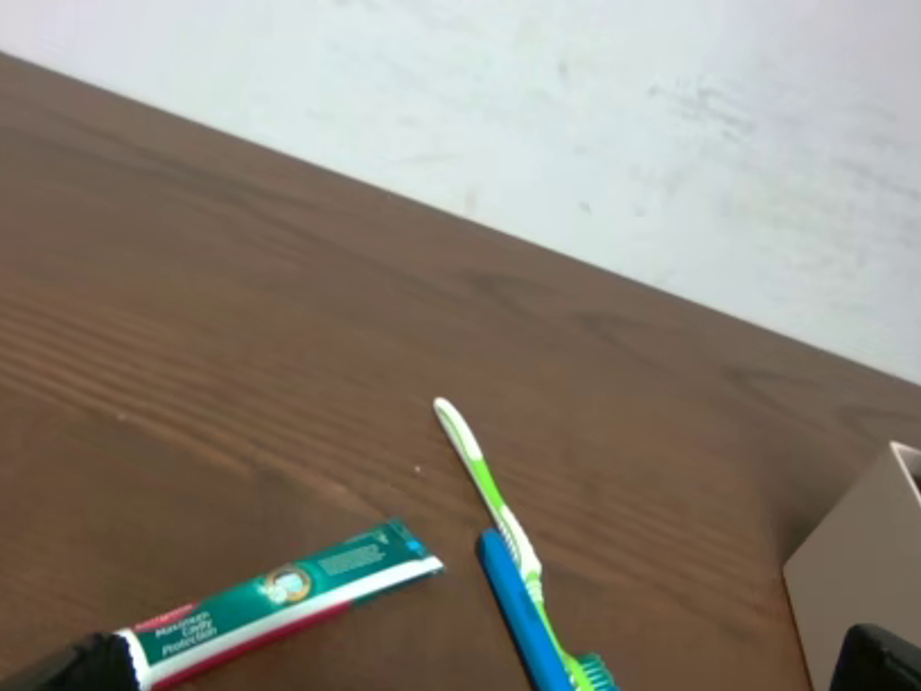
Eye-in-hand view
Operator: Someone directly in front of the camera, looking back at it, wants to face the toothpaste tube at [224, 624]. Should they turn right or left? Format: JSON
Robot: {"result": "right"}
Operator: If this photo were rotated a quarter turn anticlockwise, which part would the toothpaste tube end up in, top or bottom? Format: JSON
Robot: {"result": "bottom"}
